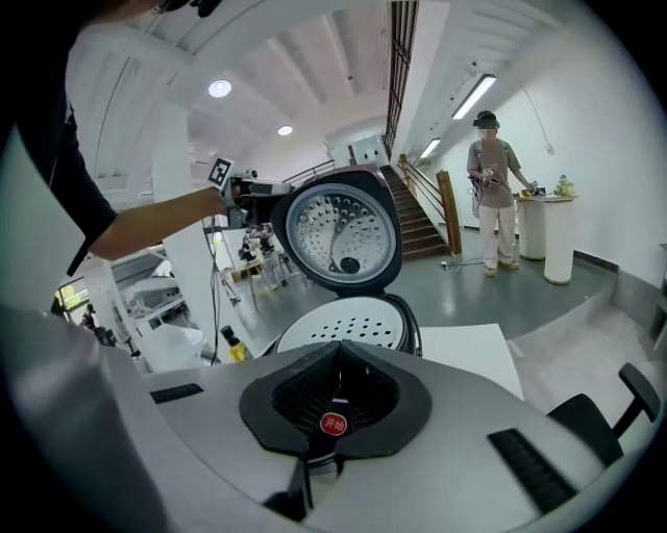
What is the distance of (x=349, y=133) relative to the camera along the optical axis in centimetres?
563.4

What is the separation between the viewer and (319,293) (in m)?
2.45

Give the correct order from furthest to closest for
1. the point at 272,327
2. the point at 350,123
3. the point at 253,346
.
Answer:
the point at 350,123 → the point at 272,327 → the point at 253,346

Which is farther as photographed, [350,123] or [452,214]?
[350,123]

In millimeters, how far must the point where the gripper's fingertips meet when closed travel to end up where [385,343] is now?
195

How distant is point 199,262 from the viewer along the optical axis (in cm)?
89.1

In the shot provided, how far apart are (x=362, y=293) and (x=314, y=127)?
8057mm

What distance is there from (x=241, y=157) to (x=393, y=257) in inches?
355.23

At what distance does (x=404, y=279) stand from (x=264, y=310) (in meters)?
2.22

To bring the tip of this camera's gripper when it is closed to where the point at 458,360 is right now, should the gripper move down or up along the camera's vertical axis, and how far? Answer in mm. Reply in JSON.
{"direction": "down", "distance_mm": 179}

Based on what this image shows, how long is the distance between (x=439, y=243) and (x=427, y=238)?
21.4cm

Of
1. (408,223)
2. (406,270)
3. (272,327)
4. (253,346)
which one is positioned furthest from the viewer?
(408,223)

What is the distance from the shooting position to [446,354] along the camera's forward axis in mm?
329

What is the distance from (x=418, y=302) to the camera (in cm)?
146.7

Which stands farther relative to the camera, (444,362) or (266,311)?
(266,311)

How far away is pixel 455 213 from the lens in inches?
78.04

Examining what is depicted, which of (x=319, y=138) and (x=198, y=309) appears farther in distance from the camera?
(x=319, y=138)

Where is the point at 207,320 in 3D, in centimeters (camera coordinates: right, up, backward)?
(-95.3, -38.9, -88.8)

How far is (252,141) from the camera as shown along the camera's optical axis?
5439 millimetres

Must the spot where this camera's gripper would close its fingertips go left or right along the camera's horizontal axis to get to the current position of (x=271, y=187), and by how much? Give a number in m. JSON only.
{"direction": "left", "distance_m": 0.126}

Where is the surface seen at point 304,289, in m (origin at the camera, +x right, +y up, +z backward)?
(-0.664, -0.437, -2.756)

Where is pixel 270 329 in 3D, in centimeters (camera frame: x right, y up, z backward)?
(-89.7, -80.3, -179.7)

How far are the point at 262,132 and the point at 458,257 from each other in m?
8.42

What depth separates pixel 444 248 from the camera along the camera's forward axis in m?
2.34

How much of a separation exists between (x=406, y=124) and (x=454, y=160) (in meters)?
1.70

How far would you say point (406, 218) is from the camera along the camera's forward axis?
3131 millimetres

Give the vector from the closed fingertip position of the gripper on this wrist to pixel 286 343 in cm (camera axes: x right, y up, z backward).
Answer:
(-10.2, -9.8, -17.3)
